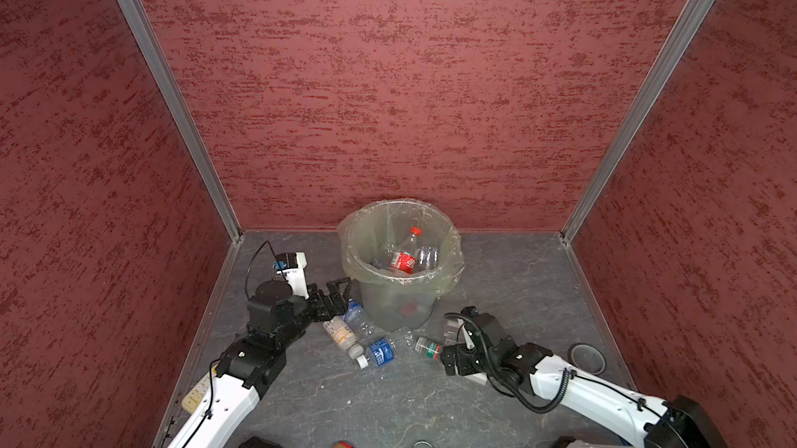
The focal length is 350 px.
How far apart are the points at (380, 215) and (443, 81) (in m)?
0.363
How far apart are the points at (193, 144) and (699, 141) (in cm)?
124.5
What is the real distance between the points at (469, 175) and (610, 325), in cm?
62.8
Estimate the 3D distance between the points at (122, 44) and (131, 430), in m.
0.838
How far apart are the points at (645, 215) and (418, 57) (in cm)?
70.3
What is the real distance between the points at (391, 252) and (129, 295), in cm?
62.2
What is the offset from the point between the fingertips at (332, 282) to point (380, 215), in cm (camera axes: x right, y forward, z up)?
10.1, 15.6, 16.7
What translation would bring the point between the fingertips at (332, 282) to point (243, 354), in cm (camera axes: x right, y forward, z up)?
-10.2, -21.8, -10.0
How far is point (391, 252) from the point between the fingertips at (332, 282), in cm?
26.5
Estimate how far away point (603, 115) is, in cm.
93.8
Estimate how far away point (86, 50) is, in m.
0.652
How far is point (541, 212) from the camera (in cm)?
119.9
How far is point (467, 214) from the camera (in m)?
1.199
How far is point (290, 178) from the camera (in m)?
1.094
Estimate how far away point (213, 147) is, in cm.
102.3
